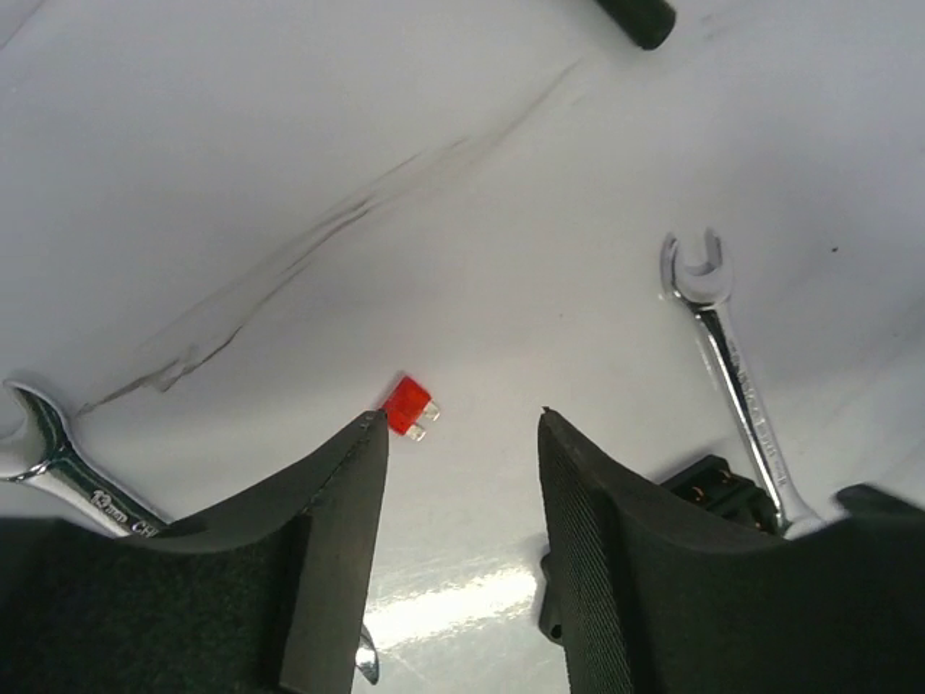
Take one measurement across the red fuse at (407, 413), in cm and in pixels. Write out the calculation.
Actual span ~ 1.8 cm
Edges: (394, 431), (425, 391)
Span in pixels = sqrt((425 - 394)**2 + (431 - 391)**2) = 51 px
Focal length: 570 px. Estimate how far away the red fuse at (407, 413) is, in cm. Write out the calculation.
Distance = focal length * actual span / span in pixels = 570 * 1.8 / 51 = 20.1 cm
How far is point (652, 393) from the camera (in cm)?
24.2
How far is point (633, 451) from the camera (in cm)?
23.9
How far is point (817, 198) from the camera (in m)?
0.269
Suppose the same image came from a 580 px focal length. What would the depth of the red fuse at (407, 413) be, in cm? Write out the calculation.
Distance = focal length * actual span / span in pixels = 580 * 1.8 / 51 = 20.5 cm
